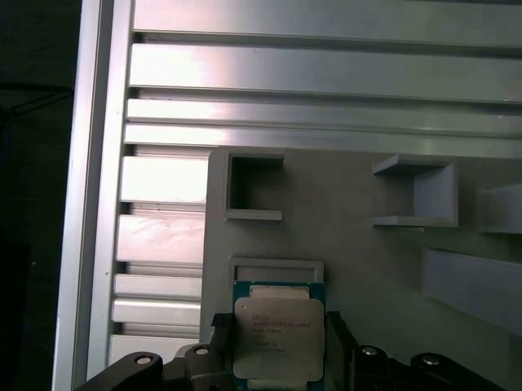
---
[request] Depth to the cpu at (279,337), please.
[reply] The depth of the cpu at (279,337) is 6 inches.
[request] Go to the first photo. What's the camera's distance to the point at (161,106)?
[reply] Judging by eye, the point at (161,106) is 9 inches from the camera.
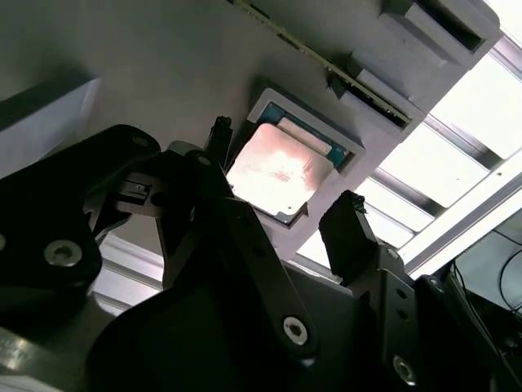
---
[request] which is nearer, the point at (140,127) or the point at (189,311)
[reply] Comparing the point at (140,127) and the point at (189,311), the smaller distance from the camera belongs to the point at (189,311).
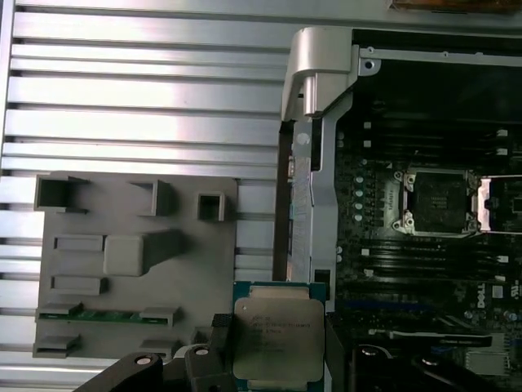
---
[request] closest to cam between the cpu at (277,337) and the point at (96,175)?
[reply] In this photo, of the cpu at (277,337) and the point at (96,175), the one closer to the camera is the cpu at (277,337).
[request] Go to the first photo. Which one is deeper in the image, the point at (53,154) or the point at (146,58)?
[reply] In terms of distance to the camera, between the point at (146,58) and the point at (53,154) the larger belongs to the point at (53,154).
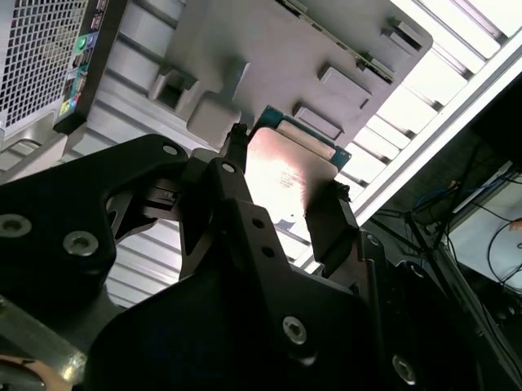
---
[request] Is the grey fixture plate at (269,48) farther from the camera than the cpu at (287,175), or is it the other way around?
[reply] From the camera's viewpoint, the farther of the grey fixture plate at (269,48) and the cpu at (287,175) is the grey fixture plate.
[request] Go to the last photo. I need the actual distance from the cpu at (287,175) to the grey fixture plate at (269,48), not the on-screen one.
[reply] The segment joining the cpu at (287,175) and the grey fixture plate at (269,48) has a length of 9 inches.
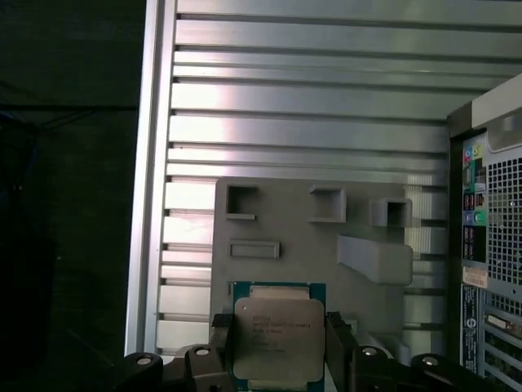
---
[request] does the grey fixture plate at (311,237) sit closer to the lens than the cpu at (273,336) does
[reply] no
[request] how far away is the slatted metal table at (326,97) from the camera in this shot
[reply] The depth of the slatted metal table at (326,97) is 15 inches.
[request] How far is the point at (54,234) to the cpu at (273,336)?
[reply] Going straight from the point at (54,234) to the cpu at (273,336) covers 52 inches.
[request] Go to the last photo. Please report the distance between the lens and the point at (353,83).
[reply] The point at (353,83) sits 15 inches from the camera.
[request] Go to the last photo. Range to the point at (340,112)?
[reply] From the lens, the point at (340,112) is about 15 inches away.
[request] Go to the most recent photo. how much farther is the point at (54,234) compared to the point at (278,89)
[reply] The point at (54,234) sits deeper in the scene than the point at (278,89), by 33 inches.
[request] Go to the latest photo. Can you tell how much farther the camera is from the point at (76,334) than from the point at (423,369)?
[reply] Behind the point at (423,369), at a greater camera distance, sits the point at (76,334), by 43 inches.
